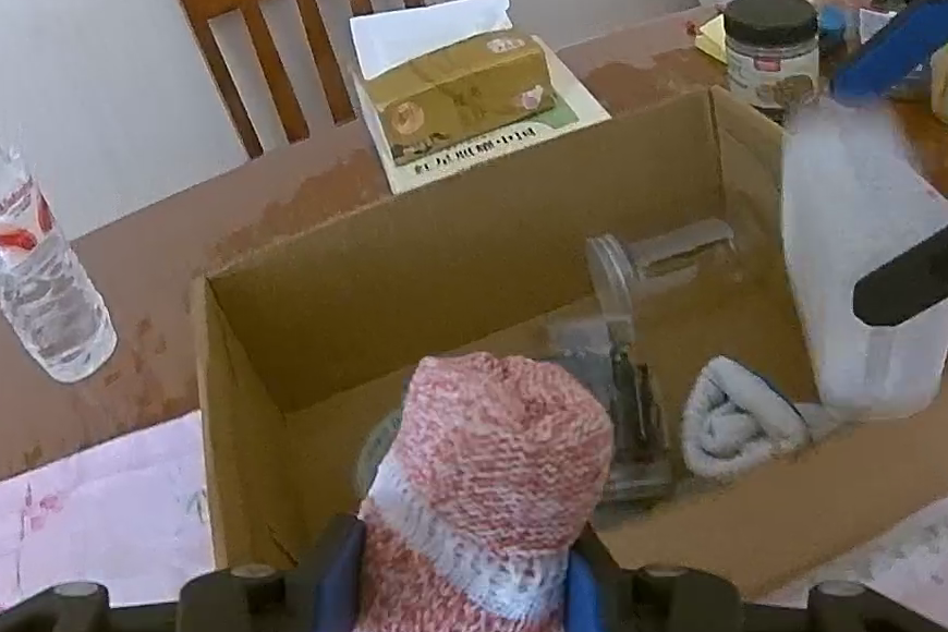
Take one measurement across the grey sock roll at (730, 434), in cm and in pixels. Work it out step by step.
True span ≈ 4.8 cm
Endpoints: (697, 476), (771, 386)
Span in the image = √((771 − 697)² + (476 − 386)²) = 117 px
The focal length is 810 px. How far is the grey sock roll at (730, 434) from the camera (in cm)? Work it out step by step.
Distance from the camera = focal length × true span / span in the image = 810 × 4.8 / 117 = 33.2 cm
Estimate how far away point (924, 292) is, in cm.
18.0
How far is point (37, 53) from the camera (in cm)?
115.3
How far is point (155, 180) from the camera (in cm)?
135.0
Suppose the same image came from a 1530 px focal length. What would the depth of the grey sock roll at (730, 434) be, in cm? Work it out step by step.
Distance from the camera = focal length × true span / span in the image = 1530 × 4.8 / 117 = 62.8 cm
